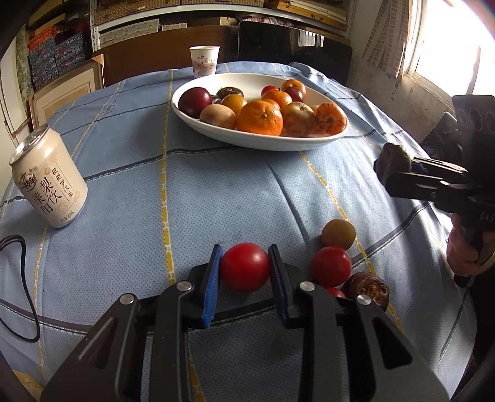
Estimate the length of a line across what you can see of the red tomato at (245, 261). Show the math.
Real span: about 2.9 cm
Edge pixels: (245, 242), (245, 292)
Apparent span = 292 - 242 = 50 px
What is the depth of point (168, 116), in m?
0.248
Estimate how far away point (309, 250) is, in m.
0.142
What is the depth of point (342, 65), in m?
1.089
